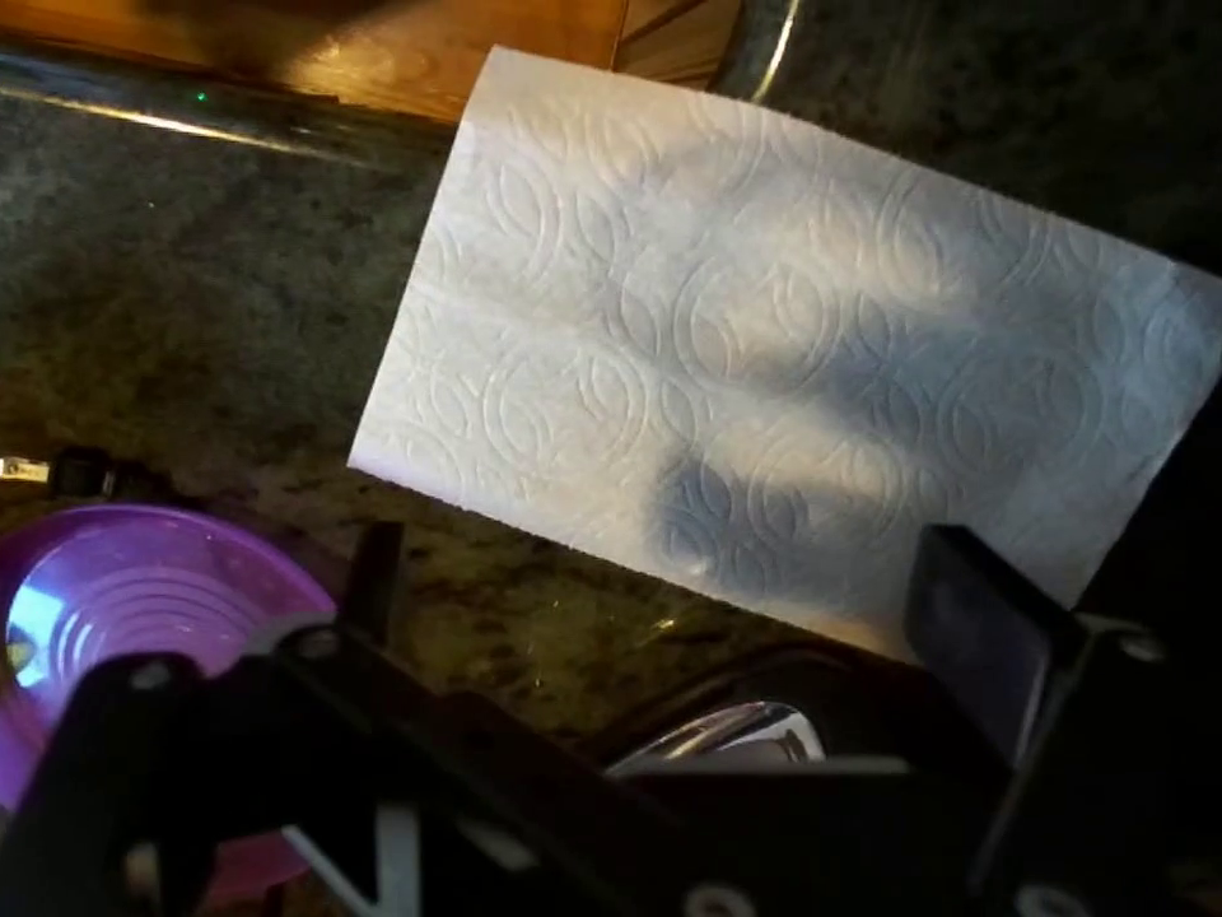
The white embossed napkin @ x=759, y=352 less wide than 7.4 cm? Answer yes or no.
No

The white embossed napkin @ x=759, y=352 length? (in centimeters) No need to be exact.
Around 28 cm long.

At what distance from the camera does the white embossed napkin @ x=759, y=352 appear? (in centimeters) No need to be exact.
About 34 cm from the camera.

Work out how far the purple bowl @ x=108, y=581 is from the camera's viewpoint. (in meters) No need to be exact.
Its depth is about 0.38 m.

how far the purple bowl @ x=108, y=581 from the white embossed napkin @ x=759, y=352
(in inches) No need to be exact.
They're about 11 in apart.

